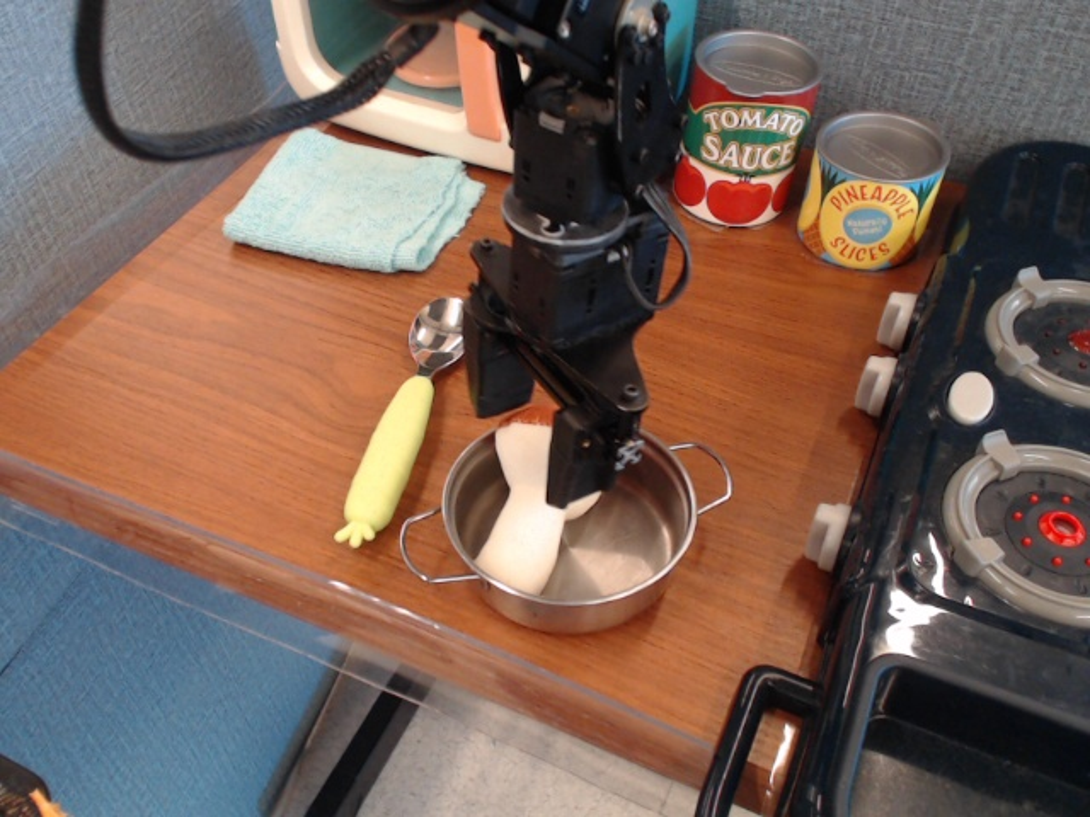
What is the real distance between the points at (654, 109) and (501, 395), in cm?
14.6
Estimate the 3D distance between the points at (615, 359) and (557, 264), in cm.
4.0
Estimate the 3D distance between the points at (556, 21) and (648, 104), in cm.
5.3
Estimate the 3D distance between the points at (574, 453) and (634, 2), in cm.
14.3
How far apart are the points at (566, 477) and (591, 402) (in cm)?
3.2
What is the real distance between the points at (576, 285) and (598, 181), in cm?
3.8
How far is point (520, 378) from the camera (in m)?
0.410
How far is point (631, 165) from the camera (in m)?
0.303
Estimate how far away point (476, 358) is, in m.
0.392
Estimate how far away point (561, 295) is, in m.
0.331
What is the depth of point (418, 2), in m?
0.224
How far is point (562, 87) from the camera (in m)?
0.309
